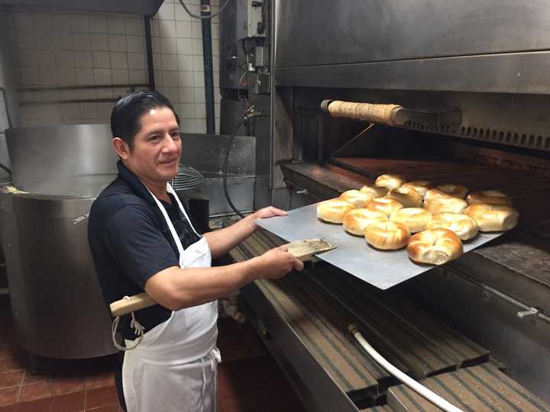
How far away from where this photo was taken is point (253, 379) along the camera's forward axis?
7.50 feet

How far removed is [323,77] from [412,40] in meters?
0.46

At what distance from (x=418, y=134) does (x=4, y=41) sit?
2982 mm

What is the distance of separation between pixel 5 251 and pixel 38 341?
51 centimetres

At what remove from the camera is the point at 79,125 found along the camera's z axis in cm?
263

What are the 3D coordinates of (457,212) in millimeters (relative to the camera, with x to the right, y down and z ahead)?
(546, 19, 1266)

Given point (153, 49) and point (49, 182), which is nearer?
point (49, 182)

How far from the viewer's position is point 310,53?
161 centimetres

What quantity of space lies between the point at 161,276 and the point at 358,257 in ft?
1.64

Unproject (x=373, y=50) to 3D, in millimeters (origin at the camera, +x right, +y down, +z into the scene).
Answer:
(294, -462, 1255)

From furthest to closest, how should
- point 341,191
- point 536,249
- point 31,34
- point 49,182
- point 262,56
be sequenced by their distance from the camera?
point 31,34 → point 49,182 → point 262,56 → point 341,191 → point 536,249

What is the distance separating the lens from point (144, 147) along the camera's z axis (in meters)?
1.17

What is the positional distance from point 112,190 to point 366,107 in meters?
0.77

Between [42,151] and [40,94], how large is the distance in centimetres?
119

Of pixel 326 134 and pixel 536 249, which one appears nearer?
pixel 536 249

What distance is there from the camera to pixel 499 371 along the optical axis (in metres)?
0.95

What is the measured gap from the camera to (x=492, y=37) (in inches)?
35.2

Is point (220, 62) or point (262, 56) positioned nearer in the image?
point (262, 56)

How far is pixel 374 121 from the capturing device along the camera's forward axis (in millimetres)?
1227

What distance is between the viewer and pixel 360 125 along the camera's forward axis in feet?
6.83

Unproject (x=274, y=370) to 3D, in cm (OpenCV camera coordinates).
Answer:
(0, 92, 236)

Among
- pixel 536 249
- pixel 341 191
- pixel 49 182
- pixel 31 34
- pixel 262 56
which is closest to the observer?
pixel 536 249

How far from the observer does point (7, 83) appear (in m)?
2.99
